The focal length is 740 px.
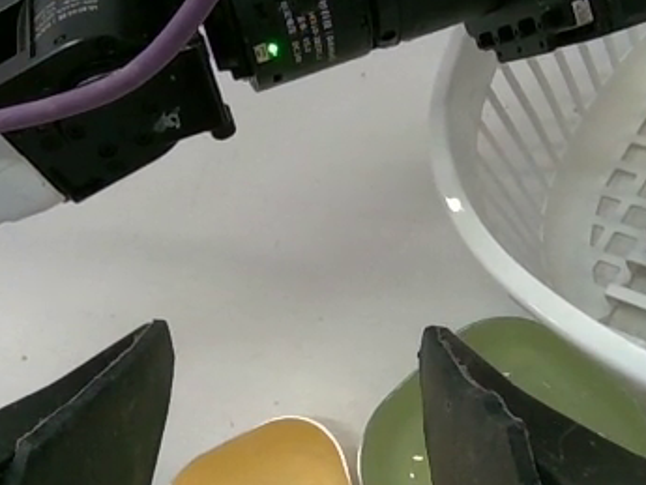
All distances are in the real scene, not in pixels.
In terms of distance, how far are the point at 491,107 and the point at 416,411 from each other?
187mm

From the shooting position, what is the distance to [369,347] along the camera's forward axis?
1.662ft

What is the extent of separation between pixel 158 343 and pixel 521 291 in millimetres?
190

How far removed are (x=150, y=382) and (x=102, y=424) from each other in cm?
2.8

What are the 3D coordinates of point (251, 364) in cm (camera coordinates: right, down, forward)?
(-5.3, 9.1, 55.0)

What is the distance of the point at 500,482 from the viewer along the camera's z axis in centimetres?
8.4

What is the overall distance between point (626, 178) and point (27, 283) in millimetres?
575

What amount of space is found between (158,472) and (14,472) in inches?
19.49

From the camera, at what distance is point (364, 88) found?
65.1 cm

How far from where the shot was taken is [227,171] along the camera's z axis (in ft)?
2.247

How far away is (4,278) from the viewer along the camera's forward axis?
77.5 cm

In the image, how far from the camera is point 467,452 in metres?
0.102

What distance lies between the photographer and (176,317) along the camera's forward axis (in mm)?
615

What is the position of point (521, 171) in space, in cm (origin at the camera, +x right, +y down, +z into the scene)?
(11.8, -4.2, 43.6)

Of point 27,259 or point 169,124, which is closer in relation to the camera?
point 169,124

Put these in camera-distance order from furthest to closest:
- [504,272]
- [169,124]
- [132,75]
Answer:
[504,272], [169,124], [132,75]

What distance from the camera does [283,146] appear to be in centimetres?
66.3

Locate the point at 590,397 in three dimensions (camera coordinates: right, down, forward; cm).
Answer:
(14.6, 8.5, 39.7)

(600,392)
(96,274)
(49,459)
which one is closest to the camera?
(49,459)

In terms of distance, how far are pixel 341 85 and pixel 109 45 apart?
1.464ft

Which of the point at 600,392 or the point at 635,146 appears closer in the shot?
the point at 600,392

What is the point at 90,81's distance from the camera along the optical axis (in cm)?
24.3

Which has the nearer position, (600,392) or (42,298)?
(600,392)
